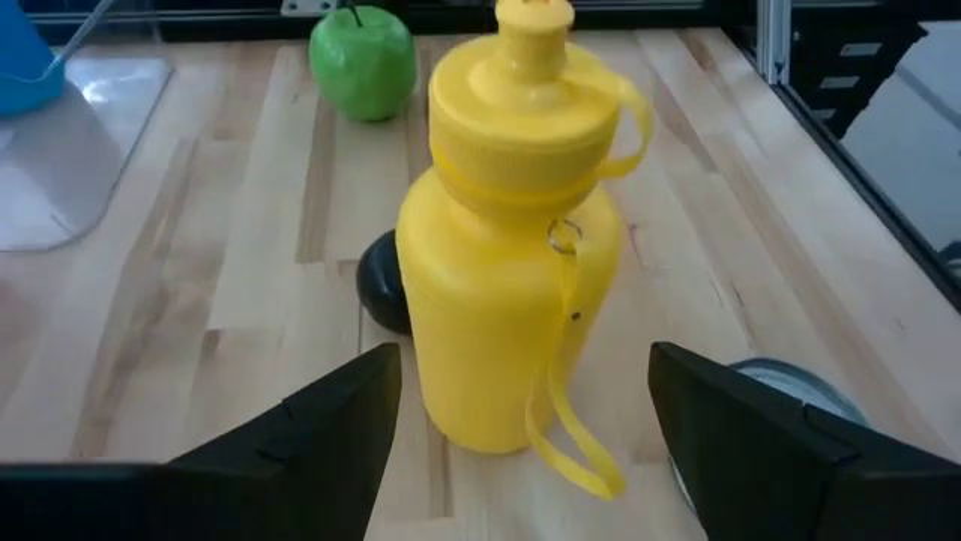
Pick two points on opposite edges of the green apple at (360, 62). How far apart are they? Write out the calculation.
True span: about 7.7 cm
Edge pixels: (310, 62), (415, 62)
Span in pixels = 415 - 310 = 105 px
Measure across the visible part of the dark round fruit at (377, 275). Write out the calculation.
True span: about 4.6 cm
Edge pixels: (372, 243), (387, 329)
Span in pixels = sqrt((387 - 372)^2 + (329 - 243)^2) = 87 px
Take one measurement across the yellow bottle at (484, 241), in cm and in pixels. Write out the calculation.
True span: about 6.9 cm
Edge pixels: (397, 235), (620, 252)
Span in pixels = sqrt((620 - 397)^2 + (252 - 235)^2) = 224 px
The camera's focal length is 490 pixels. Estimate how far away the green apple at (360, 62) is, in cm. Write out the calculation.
Distance = focal length * true span / span in pixels = 490 * 7.7 / 105 = 35.9 cm
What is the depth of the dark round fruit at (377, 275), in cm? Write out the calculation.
Distance = focal length * true span / span in pixels = 490 * 4.6 / 87 = 25.9 cm
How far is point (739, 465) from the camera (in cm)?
7.6
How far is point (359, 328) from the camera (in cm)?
27.7
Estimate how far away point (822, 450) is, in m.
0.06
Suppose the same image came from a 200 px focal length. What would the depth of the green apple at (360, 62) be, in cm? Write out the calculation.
Distance = focal length * true span / span in pixels = 200 * 7.7 / 105 = 14.7 cm
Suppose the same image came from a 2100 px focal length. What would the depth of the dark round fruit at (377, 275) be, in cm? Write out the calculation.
Distance = focal length * true span / span in pixels = 2100 * 4.6 / 87 = 111.0 cm
